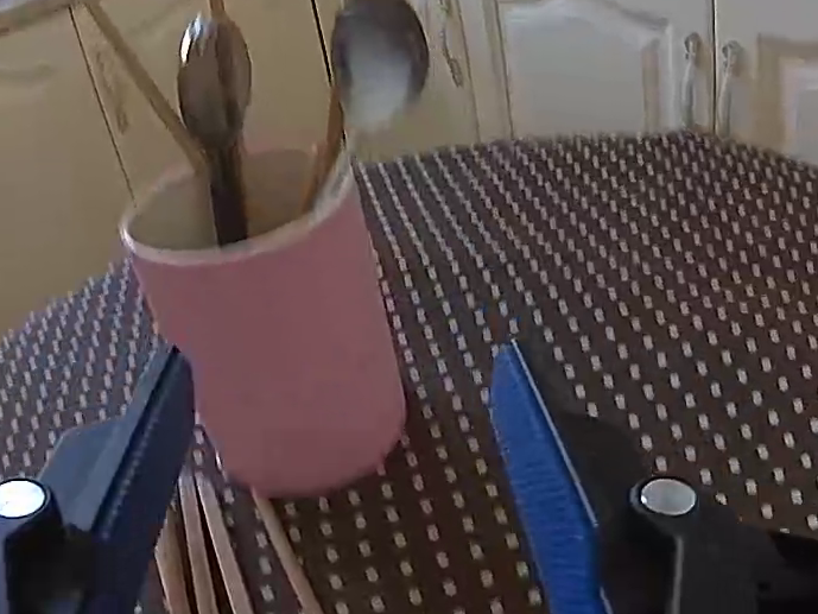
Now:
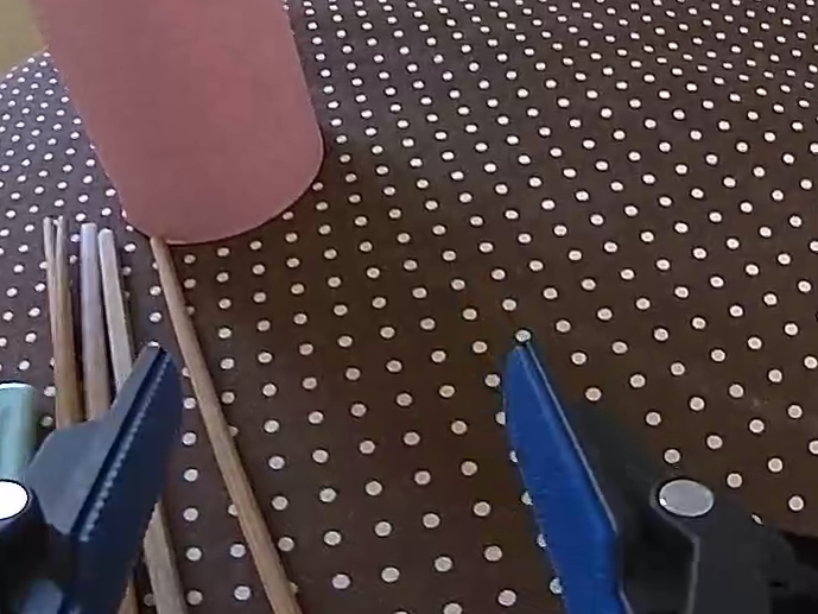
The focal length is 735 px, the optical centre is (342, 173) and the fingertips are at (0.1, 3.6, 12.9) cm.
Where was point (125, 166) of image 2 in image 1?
[230, 433]
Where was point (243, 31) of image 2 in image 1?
[350, 322]
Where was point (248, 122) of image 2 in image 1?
[350, 397]
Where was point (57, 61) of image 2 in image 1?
[165, 338]
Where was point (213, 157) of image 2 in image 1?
[317, 427]
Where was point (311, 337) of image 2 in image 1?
[417, 582]
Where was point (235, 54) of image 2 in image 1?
[342, 342]
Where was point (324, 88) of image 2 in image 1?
[399, 341]
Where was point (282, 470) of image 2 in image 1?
out of view
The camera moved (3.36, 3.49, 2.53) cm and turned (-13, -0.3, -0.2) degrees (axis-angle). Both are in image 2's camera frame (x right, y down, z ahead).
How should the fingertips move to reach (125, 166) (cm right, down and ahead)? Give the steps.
Match in image 1: (230, 433)
Lens distortion: small
Corrected for the turn = (230, 433) rotated by (13, 0.3, 0.2) degrees = (239, 256)
Parallax in x = 239 - 125 = 114 px
Pixels from centre = 239 - 342 = -103 px
Depth = (focal length · move right - pixels from centre · move ahead) / parallax = (735 · 3.36 - (-103) · 2.53) / 114 = (2469.6 - (-260.59)) / 114 = 2730.19 / 114 = 23.9 cm
Right of the camera ≈ -7.3 cm
Down from the camera ≈ -0.2 cm
Offset = (right, down, depth) - fingertips = (-7.3, -0.2, 23.9) - (0.1, 3.6, 12.9) = (-7.4, -3.8, 11.0) cm
Between the fingers? no
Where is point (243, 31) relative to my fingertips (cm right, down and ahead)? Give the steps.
Match in image 1: (350, 322)
Lens distortion: small
Corrected for the turn = (350, 322) rotated by (13, 0.3, 0.2) degrees = (353, 153)
Parallax in y = 153 - 31 = 122 px
Pixels from centre = 153 - 173 = -20 px
Depth = (focal length · move down - pixels from centre · move ahead) / parallax = (735 · 3.49 - (-20) · 2.53) / 122 = (2565.15 - (-50.6)) / 122 = 2615.75 / 122 = 21.4 cm
Right of the camera = (x - centre x) · depth / focal length = (243 - 342) · 21.4 / 735 = -2.9 cm
Down from the camera = (y - centre y) · depth / focal length = (31 - 173) · 21.4 / 735 = -4.1 cm
Offset = (right, down, depth) - fingertips = (-2.9, -4.1, 21.4) - (0.1, 3.6, 12.9) = (-3.0, -7.7, 8.5) cm
Between the fingers? no
